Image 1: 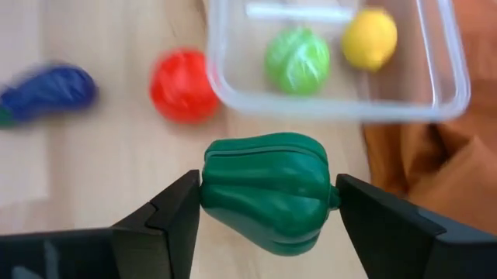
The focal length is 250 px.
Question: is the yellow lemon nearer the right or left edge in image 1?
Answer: right

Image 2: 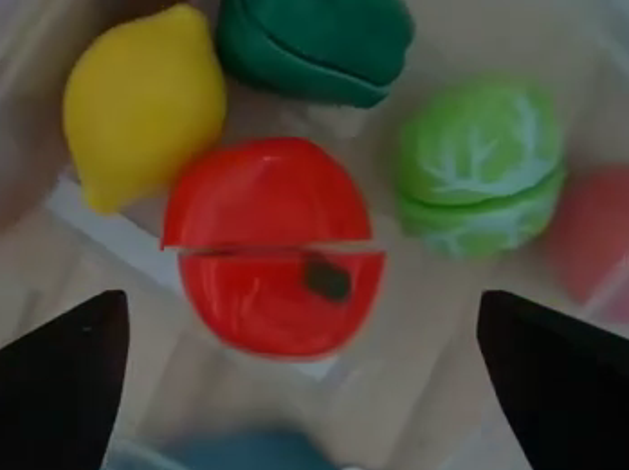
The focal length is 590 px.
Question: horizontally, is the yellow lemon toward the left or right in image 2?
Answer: left

